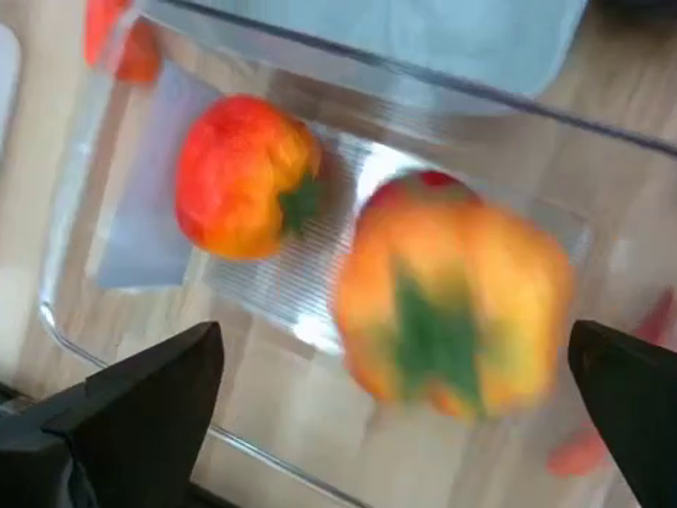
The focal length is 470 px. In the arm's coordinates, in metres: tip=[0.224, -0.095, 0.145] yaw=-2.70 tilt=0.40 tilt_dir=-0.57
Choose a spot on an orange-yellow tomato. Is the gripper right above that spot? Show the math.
Orange-yellow tomato: pixel (456, 279)
Spot straight below the gripper: (413, 325)
Offset right in the image: about 0.013 m
Offset up in the image: about 0.015 m
Image right, in the arm's axes = (cos(yaw), sin(yaw)) = (cos(-2.70), sin(-2.70)) = (-0.904, -0.427)
Image up, in the arm's axes = (-sin(yaw), cos(yaw)) = (0.427, -0.904)
Move = offset right * image right + offset up * image up = 0.013 * (-0.904, -0.427) + 0.015 * (0.427, -0.904) = (-0.005, -0.019) m
New position = tip + move = (0.224, -0.095) + (-0.005, -0.019) = (0.219, -0.114) m
Distance to move = sqrt((-0.005)^2 + (-0.019)^2) = 0.01965 m
Lined up (within 0.02 m)? 0.01965 < 0.02, so yes
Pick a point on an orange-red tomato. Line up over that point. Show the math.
Orange-red tomato: pixel (249, 182)
Spot straight below the gripper: (413, 325)
Offset right in the image: about -0.079 m
Offset up in the image: about 0.056 m
Image right, in the arm's axes = (cos(yaw), sin(yaw)) = (cos(-2.70), sin(-2.70)) = (-0.904, -0.427)
Image up, in the arm's axes = (-sin(yaw), cos(yaw)) = (0.427, -0.904)
Move = offset right * image right + offset up * image up = -0.079 * (-0.904, -0.427) + 0.056 * (0.427, -0.904) = (0.095, -0.017) m
New position = tip + move = (0.224, -0.095) + (0.095, -0.017) = (0.319, -0.112) m
Distance to move = sqrt(0.095^2 + (-0.017)^2) = 0.097 m
Lined up already (within 0.02 m)? 0.097 >= 0.02, so no
